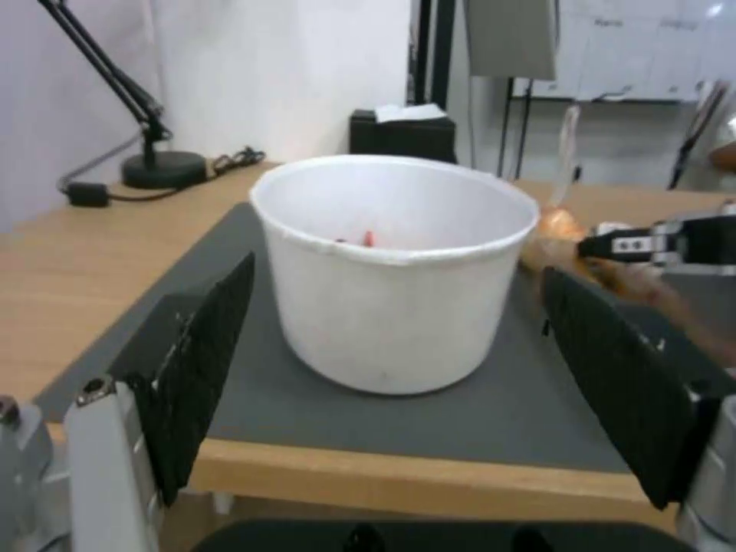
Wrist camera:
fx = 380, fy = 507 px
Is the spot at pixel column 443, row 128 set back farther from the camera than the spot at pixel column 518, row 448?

Yes

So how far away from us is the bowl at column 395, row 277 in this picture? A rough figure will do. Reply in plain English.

Approximately 217 millimetres.

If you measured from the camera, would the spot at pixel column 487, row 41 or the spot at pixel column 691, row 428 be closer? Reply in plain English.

Should be the spot at pixel column 691, row 428.

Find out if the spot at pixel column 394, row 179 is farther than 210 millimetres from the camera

Yes

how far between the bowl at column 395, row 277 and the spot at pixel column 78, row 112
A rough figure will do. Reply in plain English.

Roughly 935 millimetres.

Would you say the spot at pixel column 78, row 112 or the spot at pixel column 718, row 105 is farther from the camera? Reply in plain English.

The spot at pixel column 718, row 105, it's more distant.

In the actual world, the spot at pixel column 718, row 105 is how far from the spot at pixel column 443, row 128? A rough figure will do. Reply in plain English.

About 1931 millimetres.

